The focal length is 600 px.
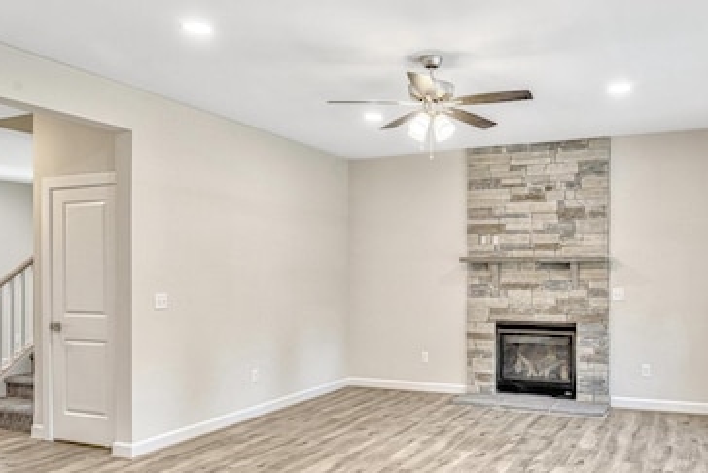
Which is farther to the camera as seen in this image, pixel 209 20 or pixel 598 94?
pixel 598 94

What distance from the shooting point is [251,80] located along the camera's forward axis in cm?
461

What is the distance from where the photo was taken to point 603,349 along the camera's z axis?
19.2 feet

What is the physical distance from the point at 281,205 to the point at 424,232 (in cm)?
172

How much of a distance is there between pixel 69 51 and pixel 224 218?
1.89 meters

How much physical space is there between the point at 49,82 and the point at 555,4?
3.25 metres

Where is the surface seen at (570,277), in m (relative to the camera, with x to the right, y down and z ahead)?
(2.32, 0.44, 6.11)

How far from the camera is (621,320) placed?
5.83 meters

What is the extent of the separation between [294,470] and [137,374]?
1460 millimetres

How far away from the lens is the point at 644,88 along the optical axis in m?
4.38

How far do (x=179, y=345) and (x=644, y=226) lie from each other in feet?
14.9

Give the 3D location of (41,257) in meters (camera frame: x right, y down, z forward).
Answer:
(-2.57, 0.21, 5.47)

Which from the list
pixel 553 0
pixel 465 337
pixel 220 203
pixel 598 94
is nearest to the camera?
pixel 553 0

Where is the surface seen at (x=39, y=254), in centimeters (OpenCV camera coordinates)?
(-258, 18, 547)

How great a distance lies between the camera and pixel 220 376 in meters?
5.50

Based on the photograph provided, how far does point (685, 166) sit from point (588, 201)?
999 millimetres

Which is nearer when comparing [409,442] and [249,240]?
[409,442]

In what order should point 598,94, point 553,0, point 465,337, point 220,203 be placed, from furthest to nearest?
1. point 465,337
2. point 220,203
3. point 598,94
4. point 553,0

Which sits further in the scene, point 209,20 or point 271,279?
point 271,279

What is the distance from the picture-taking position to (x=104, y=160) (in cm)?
515

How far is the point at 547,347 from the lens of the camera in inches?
248

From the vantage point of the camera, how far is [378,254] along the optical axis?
24.0ft

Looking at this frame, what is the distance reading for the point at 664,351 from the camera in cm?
558
